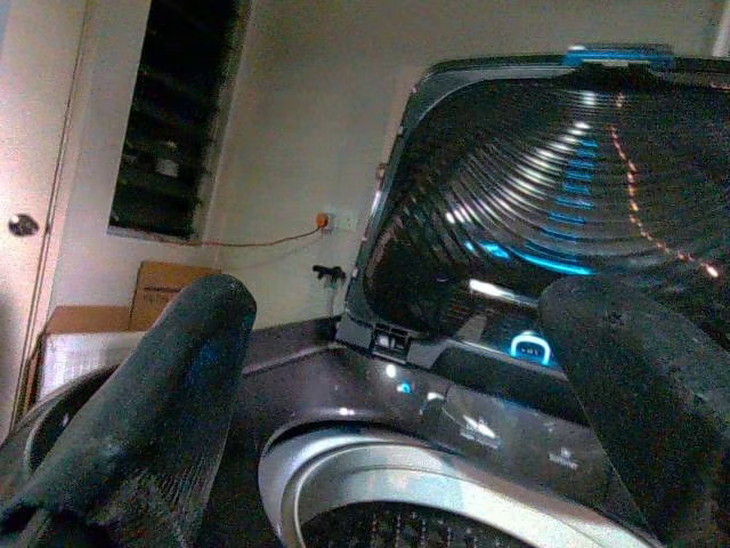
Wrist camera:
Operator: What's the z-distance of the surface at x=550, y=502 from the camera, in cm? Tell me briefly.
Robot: The surface at x=550, y=502 has a depth from the camera of 51 cm.
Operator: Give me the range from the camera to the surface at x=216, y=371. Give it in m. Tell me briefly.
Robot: The z-distance from the camera to the surface at x=216, y=371 is 0.08 m.
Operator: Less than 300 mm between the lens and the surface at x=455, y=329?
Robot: no
